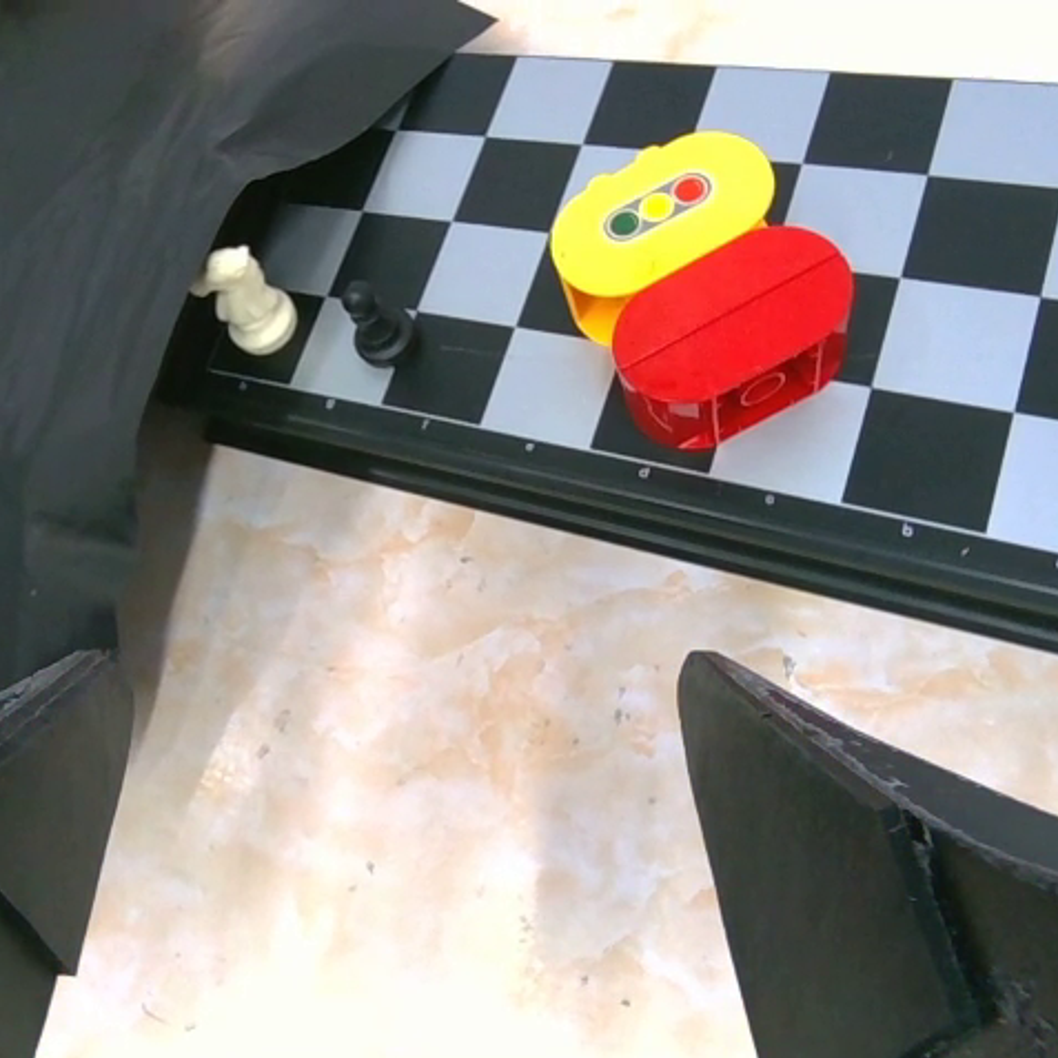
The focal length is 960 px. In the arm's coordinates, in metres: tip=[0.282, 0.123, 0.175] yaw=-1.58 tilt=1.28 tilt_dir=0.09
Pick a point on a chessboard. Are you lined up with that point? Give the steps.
Chessboard: pixel (992, 489)
Going straight down, the gripper lands at: (575, 803)
Gap right in the picture ≈ 0.120 m
Gap up in the picture ≈ 0.070 m
Picture right, in the arm's axes = (cos(yaw), sin(yaw)) = (cos(-1.58), sin(-1.58)) = (-0.009, -1.000)
Picture up, in the arm's axes = (-sin(yaw), cos(yaw)) = (1.000, -0.009)
Move = gap right * picture right + gap up * picture up = 0.120 * (-0.009, -1.000) + 0.070 * (1.000, -0.009) = (0.069, -0.121) m
Goal = tip + move = (0.282, 0.123) + (0.069, -0.121) = (0.351, 0.002) m
Distance to move = sqrt(0.069^2 + (-0.121)^2) = 0.139 m
Lined up (within 0.02 m)? 0.139 >= 0.02, so no
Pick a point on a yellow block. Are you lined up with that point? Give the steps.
Yellow block: pixel (666, 209)
Going straight down, the gripper lands at: (575, 803)
Gap right in the picture ≈ 0.048 m
Gap up in the picture ≈ 0.149 m
Picture right, in the arm's axes = (cos(yaw), sin(yaw)) = (cos(-1.58), sin(-1.58)) = (-0.009, -1.000)
Picture up, in the arm's axes = (-sin(yaw), cos(yaw)) = (1.000, -0.009)
Move = gap right * picture right + gap up * picture up = 0.048 * (-0.009, -1.000) + 0.149 * (1.000, -0.009) = (0.149, -0.049) m
Goal = tip + move = (0.282, 0.123) + (0.149, -0.049) = (0.431, 0.074) m
Distance to move = sqrt(0.149^2 + (-0.049)^2) = 0.157 m
Lined up (within 0.02 m)? 0.157 >= 0.02, so no
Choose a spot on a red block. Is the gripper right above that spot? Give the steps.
Red block: pixel (730, 331)
Going straight down, the gripper lands at: (575, 803)
Gap right in the picture ≈ 0.060 m
Gap up in the picture ≈ 0.109 m
Picture right, in the arm's axes = (cos(yaw), sin(yaw)) = (cos(-1.58), sin(-1.58)) = (-0.009, -1.000)
Picture up, in the arm's axes = (-sin(yaw), cos(yaw)) = (1.000, -0.009)
Move = gap right * picture right + gap up * picture up = 0.060 * (-0.009, -1.000) + 0.109 * (1.000, -0.009) = (0.108, -0.061) m
Goal = tip + move = (0.282, 0.123) + (0.108, -0.061) = (0.390, 0.062) m
Distance to move = sqrt(0.108^2 + (-0.061)^2) = 0.124 m
Lined up (within 0.02 m)? 0.124 >= 0.02, so no
